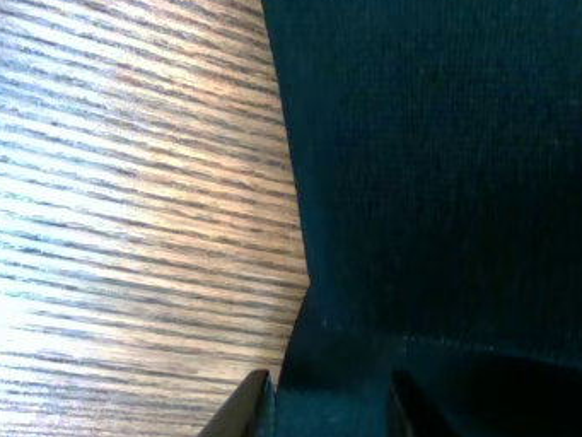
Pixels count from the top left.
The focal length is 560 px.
- Is pixel (x=244, y=349) set back farther from the camera than pixel (x=157, y=89)?
- Yes.
- Depth of pixel (x=379, y=396) from the viewer (cm)?
- About 10.4cm.
- How far from the camera would you say pixel (x=444, y=202) is (cm)?
- About 8.0cm.
- Pixel (x=193, y=197) from pixel (x=379, y=396), distance (cm)?
- About 5.0cm.
- What's the z-distance of pixel (x=333, y=24) from the camera (cm)?
- About 7.7cm.
- Pixel (x=275, y=52) is how far from the camera (cm)?
- About 8.3cm.
- What's the z-distance of pixel (x=193, y=197) from the camera (cm)?
- About 9.4cm.
- Could you tell me how far apart pixel (x=444, y=202) and pixel (x=244, y=349) really are (cm)?
- About 5.1cm.
